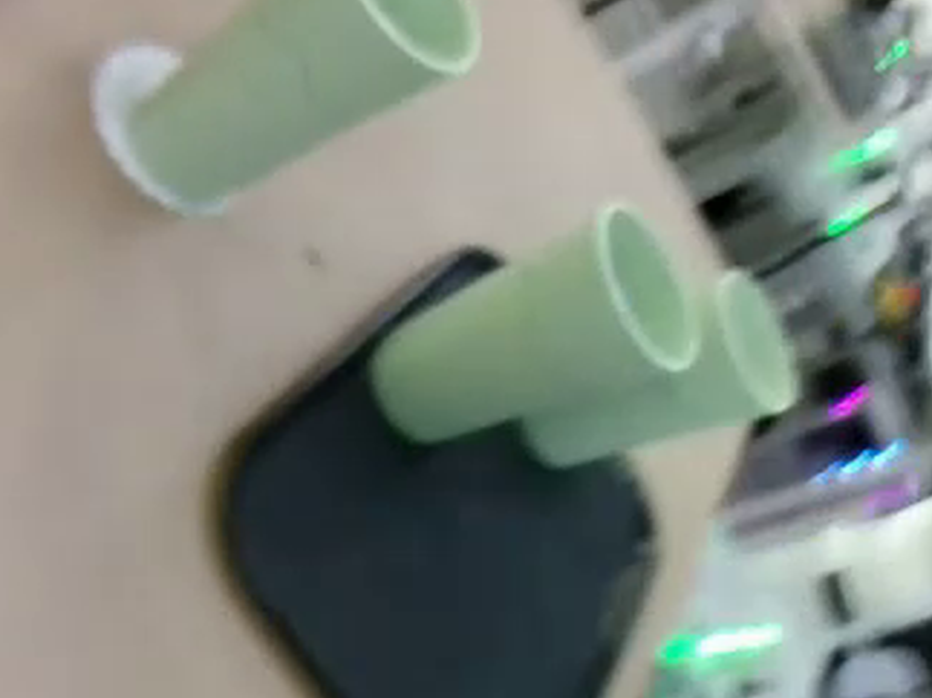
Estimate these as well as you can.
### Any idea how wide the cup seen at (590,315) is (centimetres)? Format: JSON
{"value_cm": 7.5}

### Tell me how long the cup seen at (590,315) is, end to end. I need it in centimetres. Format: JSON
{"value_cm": 17.1}

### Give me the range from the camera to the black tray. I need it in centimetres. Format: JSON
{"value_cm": 57.3}

